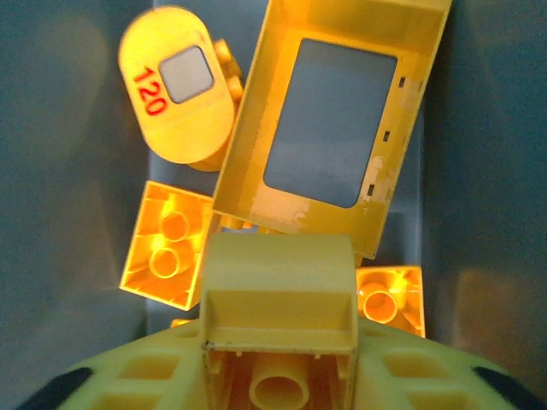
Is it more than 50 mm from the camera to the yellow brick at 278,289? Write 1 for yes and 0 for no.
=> 1
